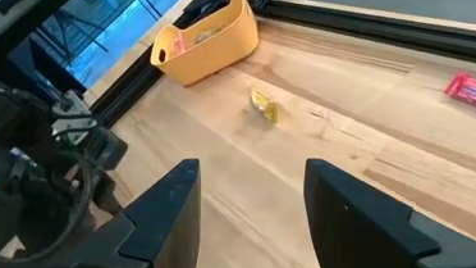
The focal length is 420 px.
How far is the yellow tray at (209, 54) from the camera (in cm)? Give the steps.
Physical span: about 14.7 cm
Opposite edges: (159, 67), (253, 14)
Apparent span = sqrt((253 - 159)^2 + (67 - 14)^2) = 108 px
Depth = focal length * physical span / apparent span = 420 * 14.7 / 108 = 57.2 cm
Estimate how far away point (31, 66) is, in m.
1.19
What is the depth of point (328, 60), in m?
0.48
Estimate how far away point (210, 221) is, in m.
0.42
